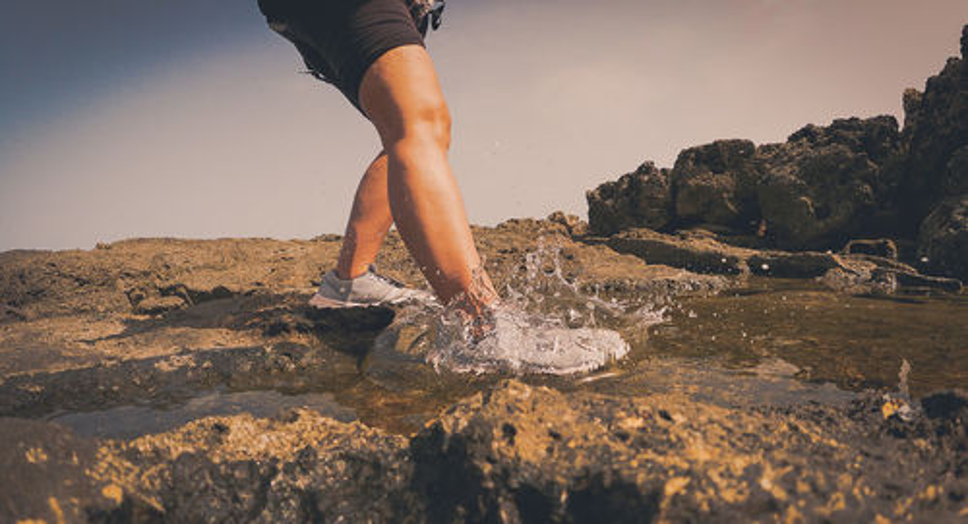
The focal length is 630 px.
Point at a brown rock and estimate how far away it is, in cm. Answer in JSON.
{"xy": [632, 202], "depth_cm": 382.8}
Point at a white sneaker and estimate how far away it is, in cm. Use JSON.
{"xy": [364, 291], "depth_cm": 140.3}
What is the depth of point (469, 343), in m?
1.06
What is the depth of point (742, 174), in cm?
334.7
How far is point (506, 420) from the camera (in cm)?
71.1
